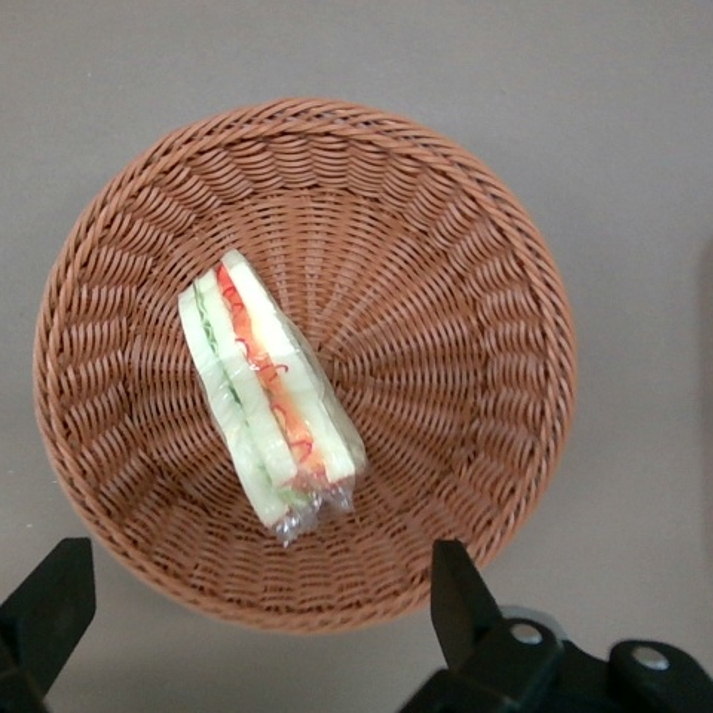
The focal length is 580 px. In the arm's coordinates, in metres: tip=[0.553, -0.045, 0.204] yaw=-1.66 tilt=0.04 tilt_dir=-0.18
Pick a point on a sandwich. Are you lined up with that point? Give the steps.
Sandwich: at (268, 395)
Spot straight below the gripper: (279, 463)
Error right in the picture ≈ -0.006 m
Error up in the picture ≈ 0.025 m
Picture right, in the arm's axes = (cos(yaw), sin(yaw)) = (cos(-1.66), sin(-1.66)) = (-0.089, -0.996)
Picture up, in the arm's axes = (-sin(yaw), cos(yaw)) = (0.996, -0.089)
Move = error right · picture right + error up · picture up = -0.006 · (-0.089, -0.996) + 0.025 · (0.996, -0.089) = (0.025, 0.004) m
Target = tip + move = (0.553, -0.045) + (0.025, 0.004) = (0.578, -0.041) m
Length of the move = √(0.025² + 0.004²) = 0.025 m
Lined up (within 0.02 m)? 0.025 ≥ 0.02, so no
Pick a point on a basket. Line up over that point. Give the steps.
Basket: at (455, 342)
Spot straight below the gripper: (279, 463)
Error right in the picture ≈ 0.102 m
Error up in the picture ≈ 0.041 m
Picture right, in the arm's axes = (cos(yaw), sin(yaw)) = (cos(-1.66), sin(-1.66)) = (-0.089, -0.996)
Picture up, in the arm's axes = (-sin(yaw), cos(yaw)) = (0.996, -0.089)
Move = error right · picture right + error up · picture up = 0.102 · (-0.089, -0.996) + 0.041 · (0.996, -0.089) = (0.032, -0.105) m
Target = tip + move = (0.553, -0.045) + (0.032, -0.105) = (0.585, -0.150) m
Length of the move = √(0.032² + (-0.105)²) = 0.110 m
Lined up already (within 0.02 m)? 0.110 ≥ 0.02, so no
